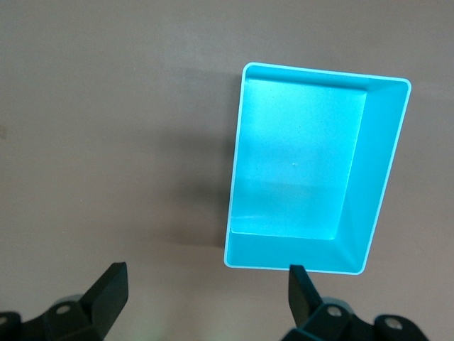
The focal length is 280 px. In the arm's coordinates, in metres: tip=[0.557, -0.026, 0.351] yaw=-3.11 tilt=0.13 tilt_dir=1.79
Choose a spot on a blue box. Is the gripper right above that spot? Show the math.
Blue box: pixel (383, 177)
Where the gripper would land: (216, 158)
Error right in the image: about 0.261 m
Error up in the image: about -0.016 m
Image right, in the arm's axes = (cos(yaw), sin(yaw)) = (cos(-3.11), sin(-3.11)) = (-1.000, -0.032)
Image up, in the arm's axes = (-sin(yaw), cos(yaw)) = (0.032, -1.000)
Move = error right * image right + error up * image up = 0.261 * (-1.000, -0.032) + (-0.016) * (0.032, -1.000) = (-0.262, 0.008) m
New position = tip + move = (0.557, -0.026) + (-0.262, 0.008) = (0.295, -0.018) m
Distance to move = sqrt((-0.262)^2 + 0.008^2) = 0.262 m
Lined up (within 0.02 m)? 0.262 >= 0.02, so no
